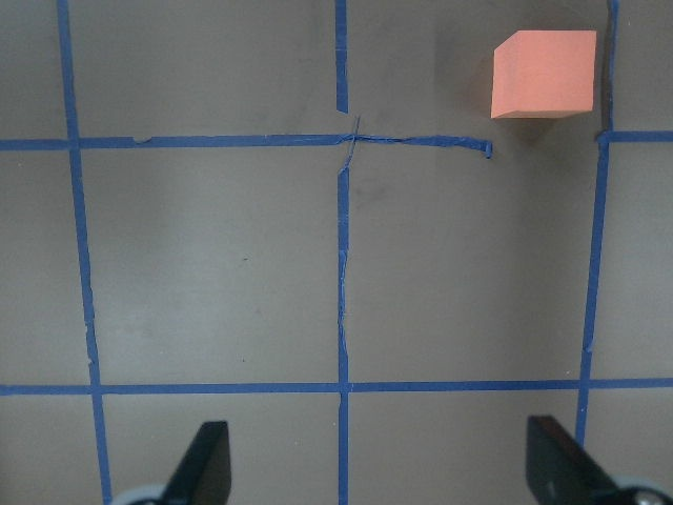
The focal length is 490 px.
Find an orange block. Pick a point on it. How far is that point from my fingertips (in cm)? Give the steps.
Where the fingertips would meet: pixel (375, 429), depth ≈ 16.0 cm
Orange block: pixel (544, 72), depth ≈ 37.4 cm
Forward = object depth − fingertip depth = 37.4 − 16.0 = 21.4 cm
Right of the fingertips ≈ 14.6 cm
Down from the fingertips ≈ -19.8 cm
Straight-line distance = √(forward² + right² + down²) = √(21.4² + 14.6² + (-19.8)²) = 32.6 cm
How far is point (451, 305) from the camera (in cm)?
46.8
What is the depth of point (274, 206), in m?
0.452
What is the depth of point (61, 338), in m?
0.472
